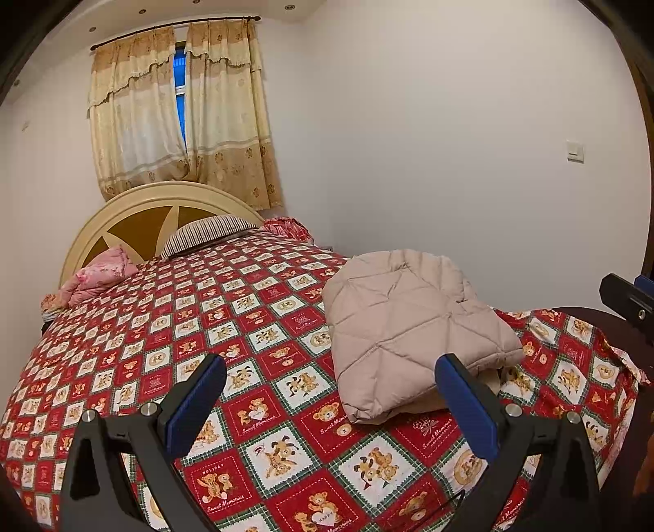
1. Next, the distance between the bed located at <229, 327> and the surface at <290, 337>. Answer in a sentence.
The estimated distance from the surface at <290, 337> to the bed located at <229, 327> is 17.3 cm.
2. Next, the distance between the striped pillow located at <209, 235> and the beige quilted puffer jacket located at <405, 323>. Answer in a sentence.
The estimated distance from the beige quilted puffer jacket located at <405, 323> to the striped pillow located at <209, 235> is 140.1 cm.
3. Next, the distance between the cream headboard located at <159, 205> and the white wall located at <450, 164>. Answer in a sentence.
The estimated distance from the white wall located at <450, 164> to the cream headboard located at <159, 205> is 184.8 cm.
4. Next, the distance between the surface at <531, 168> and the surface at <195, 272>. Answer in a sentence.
The estimated distance from the surface at <195, 272> to the surface at <531, 168> is 156.3 cm.
